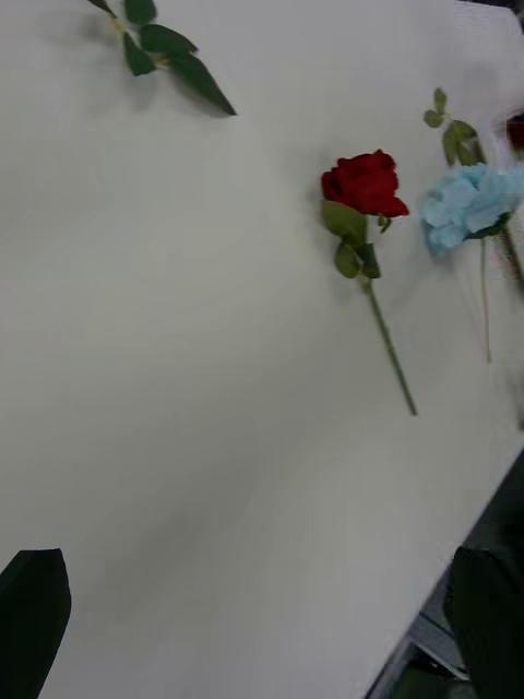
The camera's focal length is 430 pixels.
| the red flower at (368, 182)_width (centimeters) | 7.7 |
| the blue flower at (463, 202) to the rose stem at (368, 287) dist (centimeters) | 19.1 |
